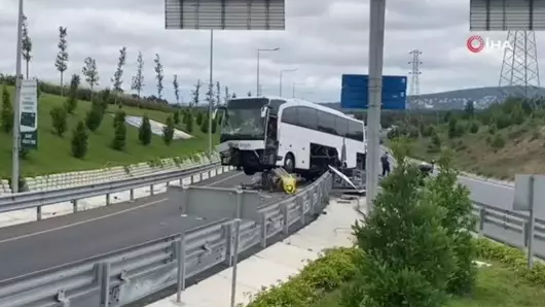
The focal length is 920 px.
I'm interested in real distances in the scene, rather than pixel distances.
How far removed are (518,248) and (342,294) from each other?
12.9m

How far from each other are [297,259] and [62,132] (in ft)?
120

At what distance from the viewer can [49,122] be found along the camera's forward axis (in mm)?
54980

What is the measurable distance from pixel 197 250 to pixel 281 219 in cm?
731

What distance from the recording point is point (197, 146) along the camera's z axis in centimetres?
7414

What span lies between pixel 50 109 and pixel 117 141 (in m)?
5.50

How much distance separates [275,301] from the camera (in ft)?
38.3

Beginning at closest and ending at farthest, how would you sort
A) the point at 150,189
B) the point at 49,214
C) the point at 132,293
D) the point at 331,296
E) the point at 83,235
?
1. the point at 132,293
2. the point at 331,296
3. the point at 83,235
4. the point at 49,214
5. the point at 150,189

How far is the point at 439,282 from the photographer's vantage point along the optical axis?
27.1 feet

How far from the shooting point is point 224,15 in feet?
68.6

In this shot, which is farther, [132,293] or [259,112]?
[259,112]

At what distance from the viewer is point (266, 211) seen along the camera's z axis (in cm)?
1816

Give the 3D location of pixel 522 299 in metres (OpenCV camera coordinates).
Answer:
(4.12, 2.39, 15.07)

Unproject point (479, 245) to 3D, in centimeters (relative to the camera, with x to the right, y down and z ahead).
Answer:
(455, 202, 2013)

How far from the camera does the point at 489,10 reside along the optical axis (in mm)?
20837

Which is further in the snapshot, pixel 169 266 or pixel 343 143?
pixel 343 143

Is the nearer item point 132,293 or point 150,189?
point 132,293

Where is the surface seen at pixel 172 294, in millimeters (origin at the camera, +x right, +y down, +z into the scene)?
(-1294, 1812, 11836)

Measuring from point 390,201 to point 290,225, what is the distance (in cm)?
1322

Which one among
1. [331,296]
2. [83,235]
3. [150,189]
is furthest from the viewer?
[150,189]

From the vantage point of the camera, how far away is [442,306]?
8.20 m

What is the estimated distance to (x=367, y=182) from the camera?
2273cm

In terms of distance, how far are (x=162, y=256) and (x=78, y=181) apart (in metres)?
25.0
